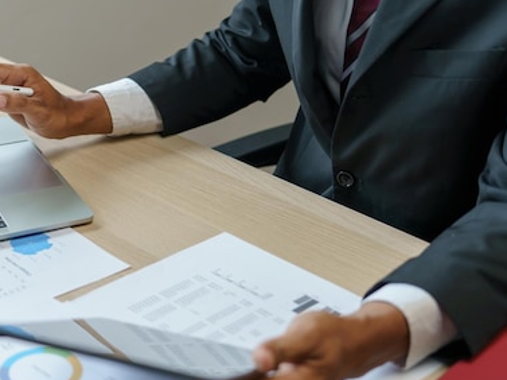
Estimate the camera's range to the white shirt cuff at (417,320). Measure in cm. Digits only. 127.3
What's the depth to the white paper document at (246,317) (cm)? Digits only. 133.3
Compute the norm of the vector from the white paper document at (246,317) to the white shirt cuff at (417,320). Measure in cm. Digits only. 15.2
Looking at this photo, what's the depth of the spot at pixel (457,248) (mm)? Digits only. 1328
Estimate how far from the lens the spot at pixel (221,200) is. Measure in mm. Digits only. 1544
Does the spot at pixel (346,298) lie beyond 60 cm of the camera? yep
